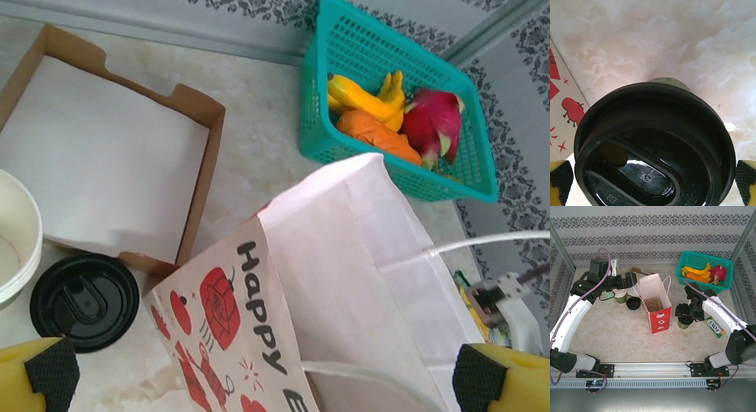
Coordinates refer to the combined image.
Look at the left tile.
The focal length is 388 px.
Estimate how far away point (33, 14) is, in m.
0.457
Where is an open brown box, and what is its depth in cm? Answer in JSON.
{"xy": [103, 152], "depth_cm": 42.0}
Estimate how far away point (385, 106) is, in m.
0.604
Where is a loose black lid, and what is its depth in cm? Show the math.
Pixel: (83, 298)
Opposite edges: (38, 279), (132, 321)
Span in pixels = √((132 − 38)² + (321 − 279)²) = 103 px
Actual span ≈ 9.0 cm
Depth = focal length × actual span / span in pixels = 388 × 9.0 / 103 = 33.9 cm
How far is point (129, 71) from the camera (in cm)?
48.5
